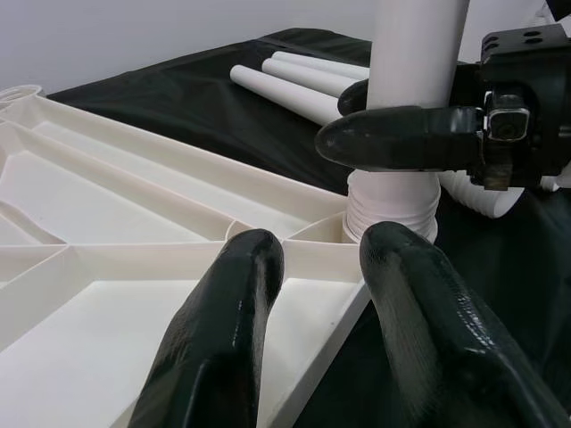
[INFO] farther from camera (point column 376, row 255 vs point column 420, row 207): point column 420, row 207
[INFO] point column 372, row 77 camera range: 16 cm
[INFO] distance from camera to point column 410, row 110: 14 cm
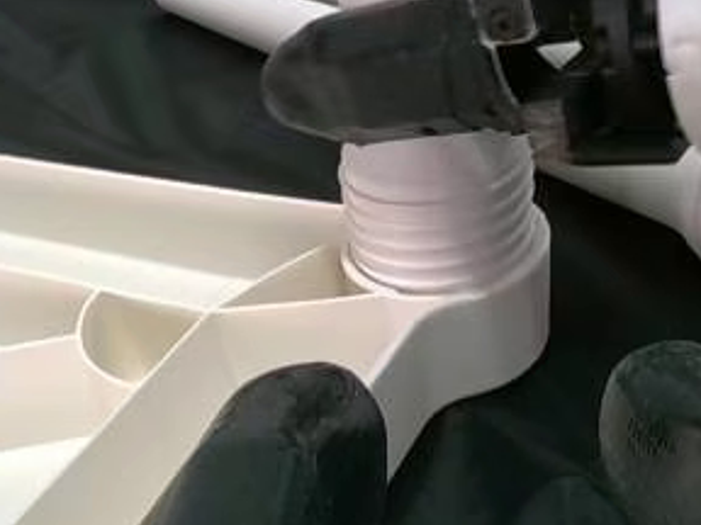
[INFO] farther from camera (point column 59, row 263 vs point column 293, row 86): point column 59, row 263
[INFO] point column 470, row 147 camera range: 23 cm
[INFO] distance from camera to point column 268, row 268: 28 cm
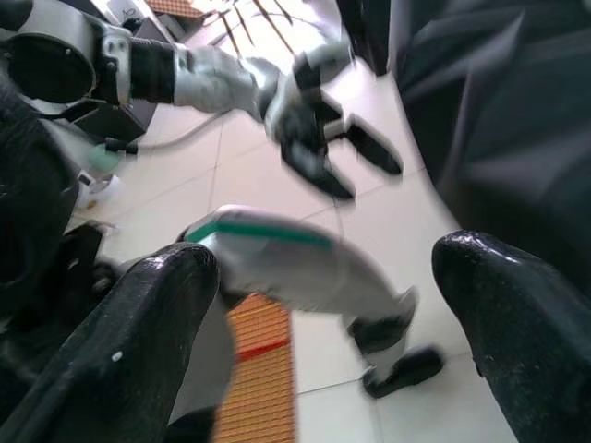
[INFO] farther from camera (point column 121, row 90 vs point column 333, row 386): point column 333, row 386
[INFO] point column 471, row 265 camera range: 8 cm
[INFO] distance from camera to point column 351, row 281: 40 cm
